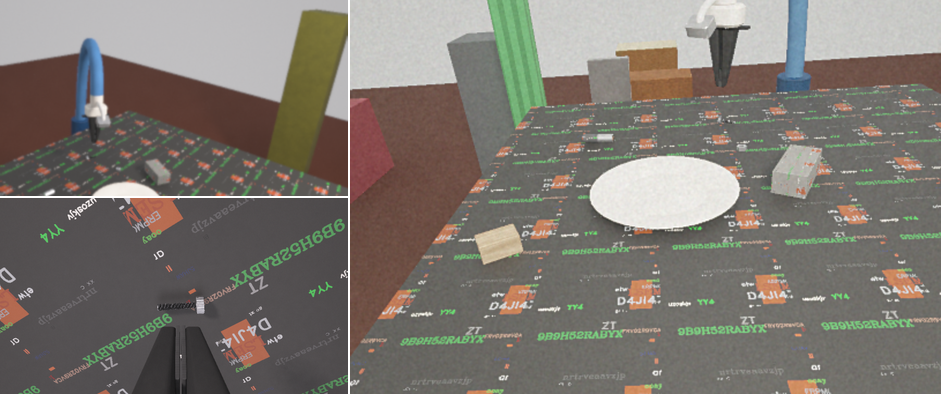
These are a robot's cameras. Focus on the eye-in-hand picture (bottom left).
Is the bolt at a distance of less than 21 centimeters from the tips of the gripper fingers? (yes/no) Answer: Yes
